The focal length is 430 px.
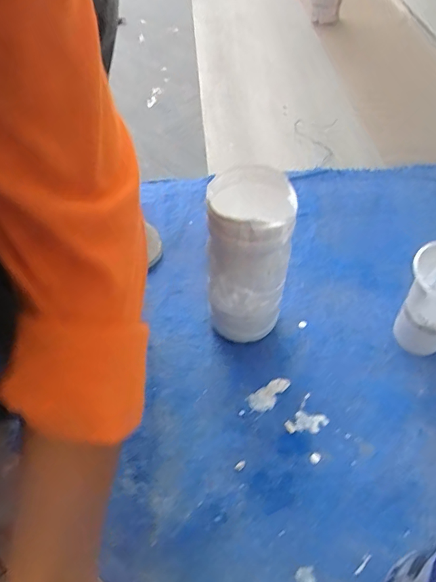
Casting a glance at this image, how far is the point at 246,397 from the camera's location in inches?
18.49

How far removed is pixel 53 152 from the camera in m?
0.208

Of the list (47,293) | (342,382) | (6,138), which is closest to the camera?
(6,138)

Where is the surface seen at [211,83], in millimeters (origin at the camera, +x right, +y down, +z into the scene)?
(-14, -439, 916)

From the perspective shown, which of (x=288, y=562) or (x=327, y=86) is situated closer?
(x=288, y=562)

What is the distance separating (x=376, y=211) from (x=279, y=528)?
468mm

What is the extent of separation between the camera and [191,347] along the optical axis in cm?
50.8

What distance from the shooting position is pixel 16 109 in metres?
0.197

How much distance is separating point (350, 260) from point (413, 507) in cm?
31.4

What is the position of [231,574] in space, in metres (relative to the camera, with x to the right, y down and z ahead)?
(0.012, 0.247, 0.378)

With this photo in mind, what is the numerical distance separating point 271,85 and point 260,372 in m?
0.675

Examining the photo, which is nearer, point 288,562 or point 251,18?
point 288,562

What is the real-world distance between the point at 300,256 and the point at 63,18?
1.438 feet

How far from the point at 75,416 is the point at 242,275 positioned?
21.4 centimetres

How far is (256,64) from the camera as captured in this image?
0.966 m

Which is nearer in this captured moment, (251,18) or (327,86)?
(327,86)

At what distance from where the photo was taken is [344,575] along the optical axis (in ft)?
1.234

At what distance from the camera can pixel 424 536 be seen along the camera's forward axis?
39.4cm

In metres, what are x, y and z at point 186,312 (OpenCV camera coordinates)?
(-0.040, 0.027, 0.548)

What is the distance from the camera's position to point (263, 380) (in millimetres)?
484

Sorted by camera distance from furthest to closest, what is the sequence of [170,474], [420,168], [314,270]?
1. [420,168]
2. [314,270]
3. [170,474]

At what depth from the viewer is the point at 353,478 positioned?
1.397 ft

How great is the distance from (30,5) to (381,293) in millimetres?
509
